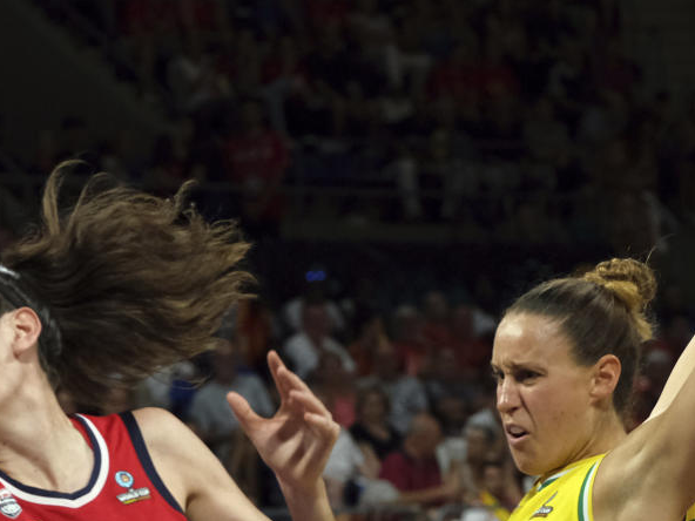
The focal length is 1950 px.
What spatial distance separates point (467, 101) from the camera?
17.4 meters

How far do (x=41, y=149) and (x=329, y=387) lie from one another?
3424 mm

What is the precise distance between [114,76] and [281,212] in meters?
2.40

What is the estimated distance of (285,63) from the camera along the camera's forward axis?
16.2 metres

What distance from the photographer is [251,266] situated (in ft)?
44.2

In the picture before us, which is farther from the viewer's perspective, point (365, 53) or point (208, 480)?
point (365, 53)

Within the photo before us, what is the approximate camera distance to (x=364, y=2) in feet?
57.2

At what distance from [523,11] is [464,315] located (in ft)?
17.8

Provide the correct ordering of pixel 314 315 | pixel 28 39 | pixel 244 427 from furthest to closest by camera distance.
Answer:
1. pixel 28 39
2. pixel 314 315
3. pixel 244 427

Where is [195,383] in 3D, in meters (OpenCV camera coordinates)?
(-0.30, 0.24, 3.85)

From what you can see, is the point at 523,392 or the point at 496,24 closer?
the point at 523,392

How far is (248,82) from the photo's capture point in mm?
16029

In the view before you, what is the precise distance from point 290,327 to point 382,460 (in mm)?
1532

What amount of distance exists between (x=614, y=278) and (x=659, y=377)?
33.4ft

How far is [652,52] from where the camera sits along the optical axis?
19.9m

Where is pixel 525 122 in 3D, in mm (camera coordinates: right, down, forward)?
(1591, -1232, 17572)

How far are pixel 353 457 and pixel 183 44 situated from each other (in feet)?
18.0

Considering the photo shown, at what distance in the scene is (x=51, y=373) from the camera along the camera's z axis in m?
3.69

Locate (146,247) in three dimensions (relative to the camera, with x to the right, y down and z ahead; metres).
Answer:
(-0.40, -0.03, 3.85)

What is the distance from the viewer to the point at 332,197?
15829 mm

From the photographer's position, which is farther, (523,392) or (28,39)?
(28,39)

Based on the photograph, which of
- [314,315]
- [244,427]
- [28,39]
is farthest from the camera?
[28,39]

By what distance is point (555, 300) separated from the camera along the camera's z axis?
3.74 meters
